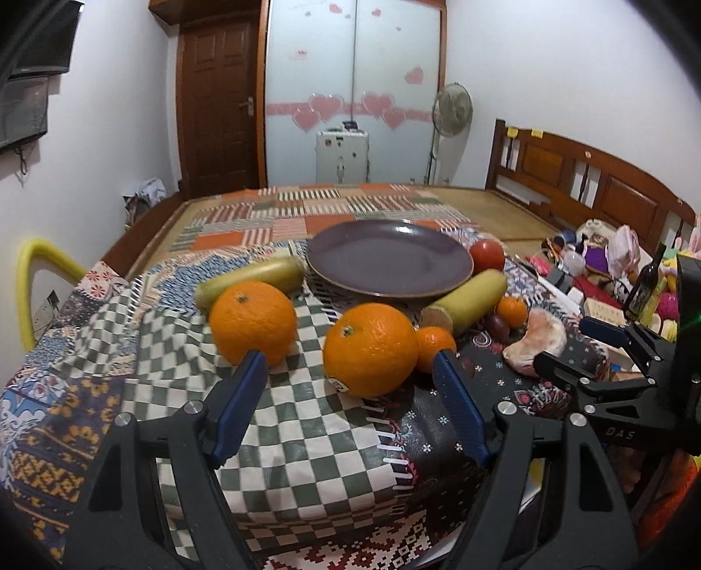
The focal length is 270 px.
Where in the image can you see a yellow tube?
(24, 281)

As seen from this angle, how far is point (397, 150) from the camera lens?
2.093m

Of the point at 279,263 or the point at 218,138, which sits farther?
the point at 218,138

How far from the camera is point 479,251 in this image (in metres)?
0.295

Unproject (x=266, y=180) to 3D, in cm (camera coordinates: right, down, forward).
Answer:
(-68.6, -82.5, 199.3)

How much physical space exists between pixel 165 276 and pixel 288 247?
177 millimetres

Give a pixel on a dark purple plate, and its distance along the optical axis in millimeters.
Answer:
(390, 259), 321 millimeters

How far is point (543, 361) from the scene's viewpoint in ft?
0.482

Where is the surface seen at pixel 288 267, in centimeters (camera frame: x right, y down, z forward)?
(-6.1, -1.5, 25.9)

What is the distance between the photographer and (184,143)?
205.3 centimetres

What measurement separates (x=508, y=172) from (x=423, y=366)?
5.652ft

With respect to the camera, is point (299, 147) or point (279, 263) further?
point (299, 147)

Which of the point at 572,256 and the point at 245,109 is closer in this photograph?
the point at 572,256

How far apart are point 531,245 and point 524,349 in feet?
3.034

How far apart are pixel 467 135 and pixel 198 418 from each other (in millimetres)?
2251

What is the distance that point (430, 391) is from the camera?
17.4cm

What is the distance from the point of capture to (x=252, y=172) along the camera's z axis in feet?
7.949

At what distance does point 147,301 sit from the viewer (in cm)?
24.2

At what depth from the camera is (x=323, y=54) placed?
1.515 m

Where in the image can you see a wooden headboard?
[592,184]
